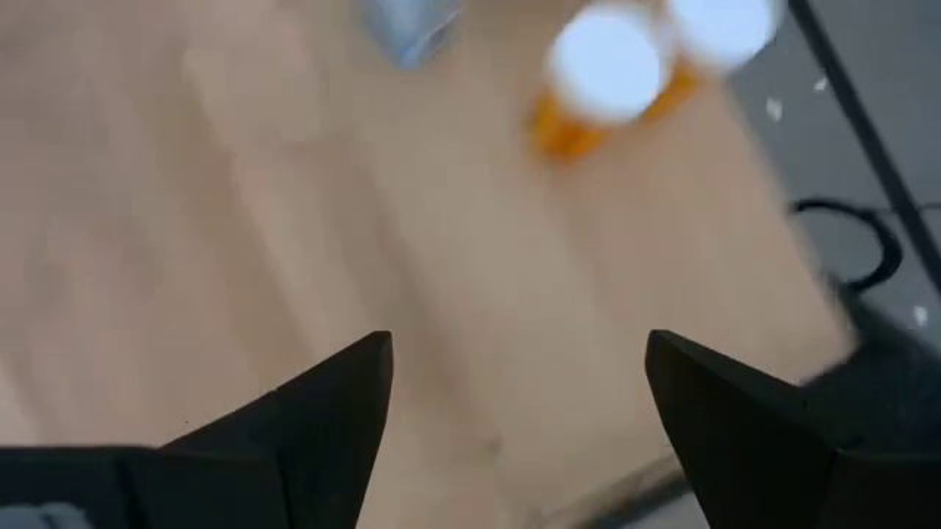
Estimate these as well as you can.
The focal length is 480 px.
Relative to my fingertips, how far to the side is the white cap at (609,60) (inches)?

I'd say 1.5 inches right.

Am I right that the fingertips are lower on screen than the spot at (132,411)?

No.

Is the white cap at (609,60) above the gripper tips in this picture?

Yes.

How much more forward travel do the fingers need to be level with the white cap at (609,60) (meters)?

0.090 meters forward.

